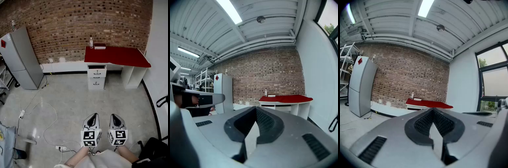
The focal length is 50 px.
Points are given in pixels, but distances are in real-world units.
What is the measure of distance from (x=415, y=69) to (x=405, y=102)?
110.7 cm

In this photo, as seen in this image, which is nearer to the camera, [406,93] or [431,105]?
[431,105]

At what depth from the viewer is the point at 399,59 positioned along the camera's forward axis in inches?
61.34

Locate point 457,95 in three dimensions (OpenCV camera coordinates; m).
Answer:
(1.074, 0.377, 1.383)

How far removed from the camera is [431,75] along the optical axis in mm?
1772

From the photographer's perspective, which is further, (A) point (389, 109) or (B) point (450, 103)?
(B) point (450, 103)

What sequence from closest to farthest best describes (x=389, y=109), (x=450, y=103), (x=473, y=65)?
(x=473, y=65), (x=389, y=109), (x=450, y=103)

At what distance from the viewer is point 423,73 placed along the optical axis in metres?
1.706

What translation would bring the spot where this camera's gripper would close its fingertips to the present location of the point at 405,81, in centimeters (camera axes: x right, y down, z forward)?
(-59.8, -12.0, 144.8)

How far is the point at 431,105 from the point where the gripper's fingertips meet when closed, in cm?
111.8

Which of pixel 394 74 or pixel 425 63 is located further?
pixel 425 63

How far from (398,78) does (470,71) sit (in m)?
2.206

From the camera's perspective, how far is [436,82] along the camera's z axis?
1.790m

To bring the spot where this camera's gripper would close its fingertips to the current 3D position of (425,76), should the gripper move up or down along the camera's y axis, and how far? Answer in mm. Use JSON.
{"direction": "up", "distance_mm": 321}

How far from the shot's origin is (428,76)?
1.741 m

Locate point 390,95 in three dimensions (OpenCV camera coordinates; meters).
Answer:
(-1.044, 0.343, 1.414)

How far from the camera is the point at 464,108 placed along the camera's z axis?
3.378 feet

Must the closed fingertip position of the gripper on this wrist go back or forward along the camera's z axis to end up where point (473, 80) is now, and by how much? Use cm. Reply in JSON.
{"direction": "forward", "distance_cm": 85.2}

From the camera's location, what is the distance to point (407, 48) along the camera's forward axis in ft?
5.408

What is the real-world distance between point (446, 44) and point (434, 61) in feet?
2.853

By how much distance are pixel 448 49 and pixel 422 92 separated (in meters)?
2.064

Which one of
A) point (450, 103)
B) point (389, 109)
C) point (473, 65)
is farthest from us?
point (450, 103)

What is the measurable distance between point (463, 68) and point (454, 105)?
4.301 ft

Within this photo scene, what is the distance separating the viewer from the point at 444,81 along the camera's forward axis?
1877 mm

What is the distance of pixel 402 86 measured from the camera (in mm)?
1525

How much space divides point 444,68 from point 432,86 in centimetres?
95.0

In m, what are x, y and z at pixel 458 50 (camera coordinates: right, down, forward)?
(1.288, -1.322, 1.443)
